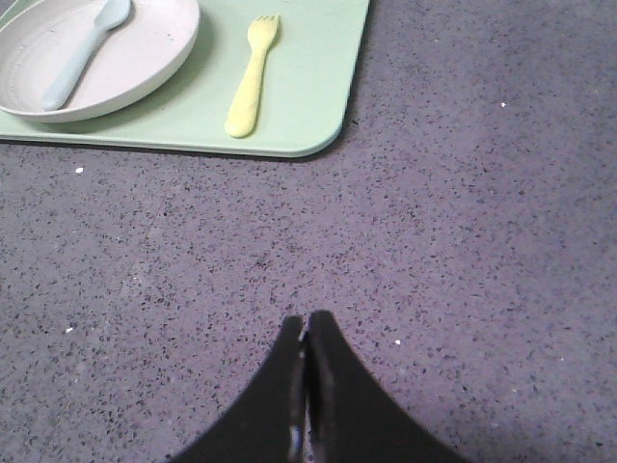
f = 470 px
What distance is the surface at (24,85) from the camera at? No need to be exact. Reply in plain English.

17 inches, roughly.

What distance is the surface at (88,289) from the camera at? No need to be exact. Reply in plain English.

12 inches, roughly.

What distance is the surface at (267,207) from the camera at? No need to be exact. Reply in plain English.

13 inches, roughly.

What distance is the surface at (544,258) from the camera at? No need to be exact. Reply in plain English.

11 inches, roughly.

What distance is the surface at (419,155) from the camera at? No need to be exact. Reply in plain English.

13 inches, roughly.

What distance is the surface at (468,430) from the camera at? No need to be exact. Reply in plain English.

9 inches, roughly.

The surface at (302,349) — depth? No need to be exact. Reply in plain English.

Depth: 4 inches.

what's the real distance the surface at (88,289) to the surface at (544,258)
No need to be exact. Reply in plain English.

~11 inches

